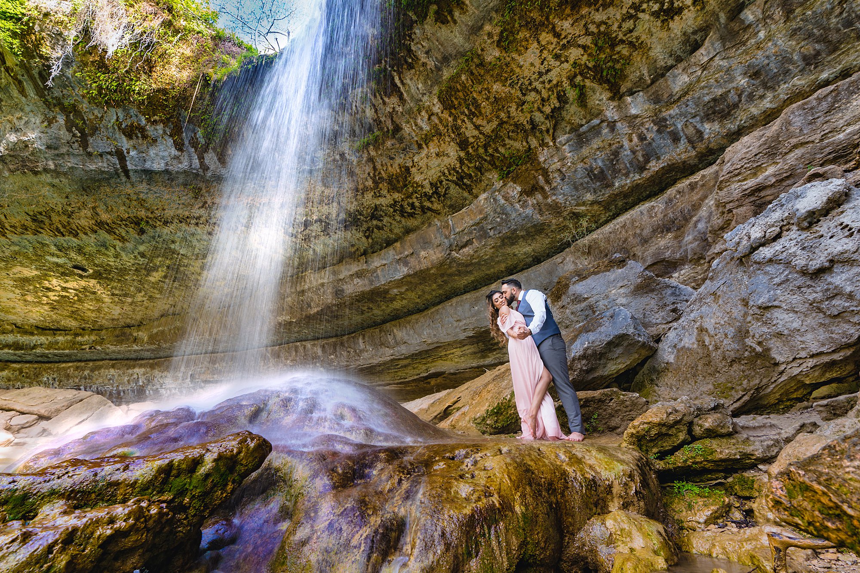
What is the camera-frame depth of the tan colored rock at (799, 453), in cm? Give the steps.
Edge pixels: (767, 473), (829, 437)
Actual size across the view ≈ 37.4 cm
Size in the image = √((829 − 767)² + (473 − 437)²) = 72 px
Focal length ≈ 370 px
Distance = focal length × actual size / size in the image = 370 × 37.4 / 72 = 192.2 cm
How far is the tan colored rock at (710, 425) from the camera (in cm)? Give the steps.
Edge pixels: (691, 427), (733, 422)
Actual size across the view ≈ 36.8 cm
Size in the image = √((733 − 691)² + (427 − 422)²) = 42 px
Distance = focal length × actual size / size in the image = 370 × 36.8 / 42 = 324.2 cm
